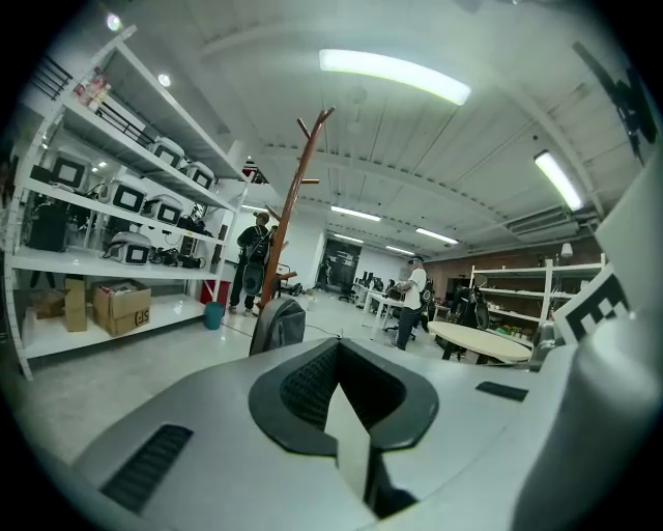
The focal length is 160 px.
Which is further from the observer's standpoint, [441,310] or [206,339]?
[441,310]

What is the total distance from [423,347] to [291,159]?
13.814ft

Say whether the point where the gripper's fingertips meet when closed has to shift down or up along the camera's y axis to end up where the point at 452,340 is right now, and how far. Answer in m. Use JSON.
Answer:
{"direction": "down", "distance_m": 0.560}

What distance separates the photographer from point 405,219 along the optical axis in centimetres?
396.7

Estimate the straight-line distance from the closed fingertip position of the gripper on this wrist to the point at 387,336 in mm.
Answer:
3255

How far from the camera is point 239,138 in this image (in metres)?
1.803

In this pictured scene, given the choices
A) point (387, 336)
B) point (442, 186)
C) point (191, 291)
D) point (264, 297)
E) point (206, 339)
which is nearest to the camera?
point (264, 297)

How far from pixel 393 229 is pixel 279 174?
3.569m

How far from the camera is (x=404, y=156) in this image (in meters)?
1.899

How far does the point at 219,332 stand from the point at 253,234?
1558 mm

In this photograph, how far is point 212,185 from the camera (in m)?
1.657

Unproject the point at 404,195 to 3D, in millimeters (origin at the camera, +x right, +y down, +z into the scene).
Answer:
(1433, -1407, 2895)

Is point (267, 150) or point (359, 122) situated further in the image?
point (267, 150)

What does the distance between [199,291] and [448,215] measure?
4827mm

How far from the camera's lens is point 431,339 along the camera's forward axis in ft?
10.083

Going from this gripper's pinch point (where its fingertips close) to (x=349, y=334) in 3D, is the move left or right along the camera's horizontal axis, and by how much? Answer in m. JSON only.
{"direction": "right", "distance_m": 0.257}

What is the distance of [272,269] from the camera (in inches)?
20.04

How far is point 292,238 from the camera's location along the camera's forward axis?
16.111 ft

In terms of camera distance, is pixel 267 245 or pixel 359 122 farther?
pixel 267 245

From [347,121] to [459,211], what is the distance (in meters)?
2.764

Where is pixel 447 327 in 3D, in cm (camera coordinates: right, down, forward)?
(118.0, 66.2, 136.9)

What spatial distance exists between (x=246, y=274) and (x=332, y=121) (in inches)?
99.39

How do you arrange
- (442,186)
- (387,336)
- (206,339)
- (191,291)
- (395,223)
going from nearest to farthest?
1. (206,339)
2. (191,291)
3. (442,186)
4. (387,336)
5. (395,223)

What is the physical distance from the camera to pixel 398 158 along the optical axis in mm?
1975

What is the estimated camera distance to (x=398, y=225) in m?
4.229

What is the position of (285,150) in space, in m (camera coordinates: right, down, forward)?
(-0.849, -1.967, 2.301)

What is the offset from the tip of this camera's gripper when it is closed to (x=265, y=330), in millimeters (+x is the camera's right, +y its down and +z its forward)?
(-190, 122, 267)
